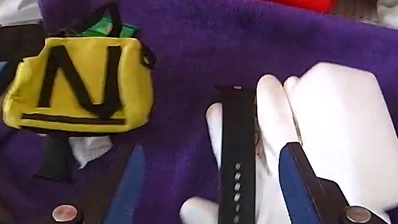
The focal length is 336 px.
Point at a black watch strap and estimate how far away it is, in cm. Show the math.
Pixel: (235, 184)
Edges: (221, 191), (256, 191)
Size in the image = 256 - 221 = 35 px
Physical size ≈ 2.0 cm
Depth = focal length · physical size / size in the image = 336 · 2.0 / 35 = 19.2 cm
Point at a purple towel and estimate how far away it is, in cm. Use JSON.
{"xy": [314, 42], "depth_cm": 23.7}
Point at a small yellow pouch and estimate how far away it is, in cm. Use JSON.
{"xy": [83, 88], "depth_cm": 22.4}
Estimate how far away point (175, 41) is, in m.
0.277
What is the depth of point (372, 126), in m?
0.159
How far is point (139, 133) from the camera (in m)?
0.230
